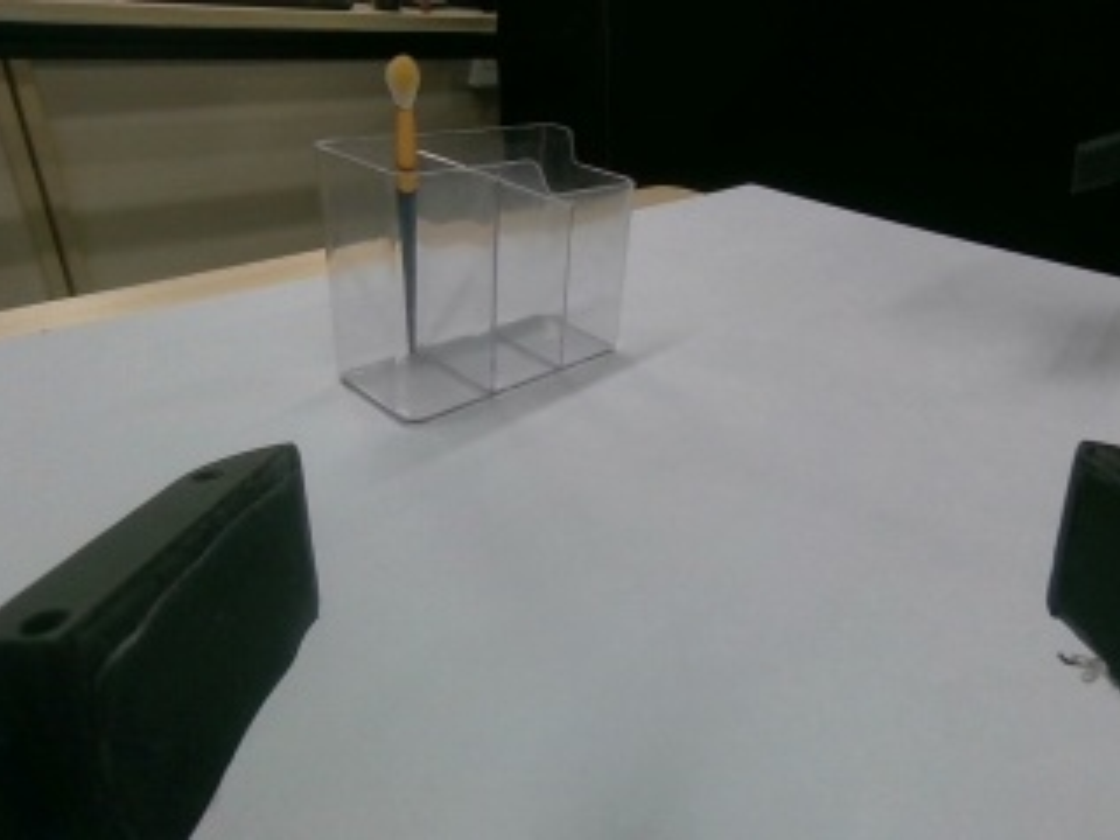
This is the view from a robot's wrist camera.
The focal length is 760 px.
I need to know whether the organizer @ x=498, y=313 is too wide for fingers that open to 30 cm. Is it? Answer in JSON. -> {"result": false}
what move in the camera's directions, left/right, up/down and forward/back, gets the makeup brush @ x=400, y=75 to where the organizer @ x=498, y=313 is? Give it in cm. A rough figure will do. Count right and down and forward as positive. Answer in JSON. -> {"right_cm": 2, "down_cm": 6, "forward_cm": 9}
